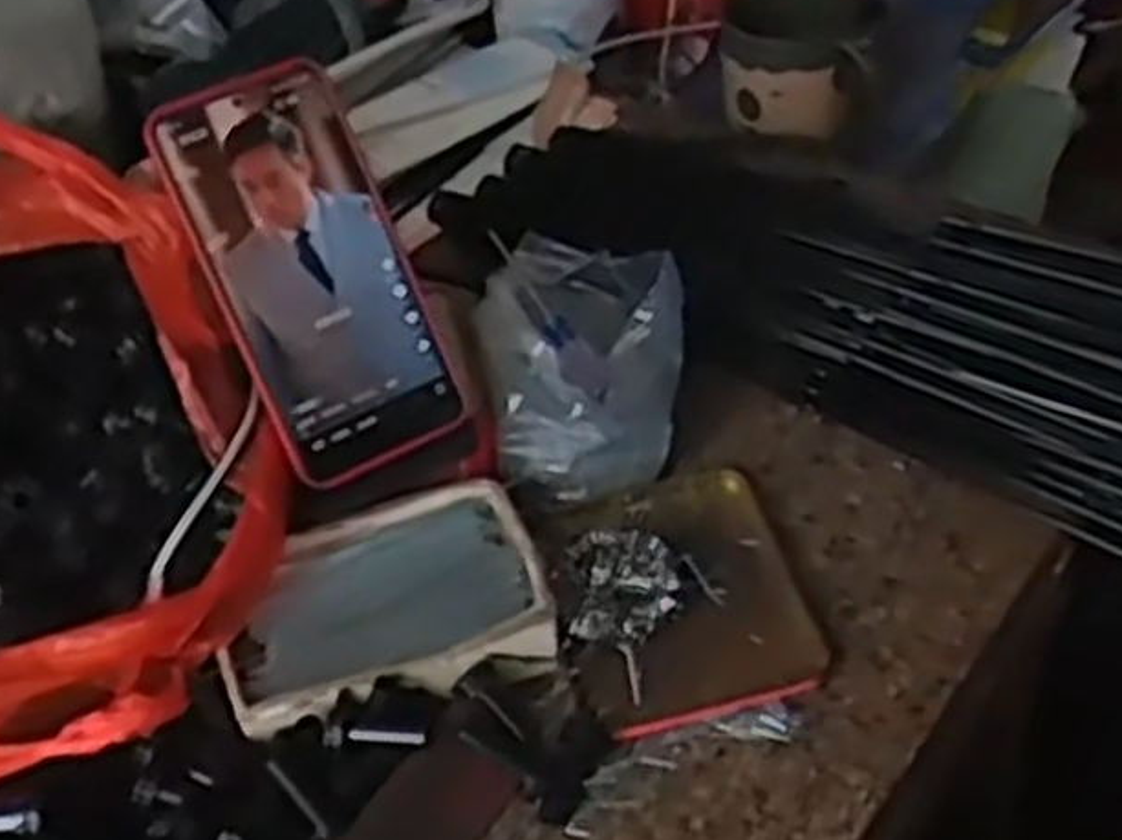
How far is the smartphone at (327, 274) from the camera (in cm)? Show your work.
Edge pixels: (224, 81), (400, 458)
Real size across the line of sight ≈ 16.9 cm
Apparent size = sqrt((400 - 224)^2 + (458 - 81)^2) = 416 px
Focal length ≈ 1420 px
Distance = focal length * real size / apparent size = 1420 * 16.9 / 416 = 57.7 cm
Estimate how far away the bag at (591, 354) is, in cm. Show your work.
Edge pixels: (569, 246), (569, 503)
Real size across the line of sight ≈ 11.9 cm
Apparent size = 503 - 246 = 257 px
Distance = focal length * real size / apparent size = 1420 * 11.9 / 257 = 65.8 cm
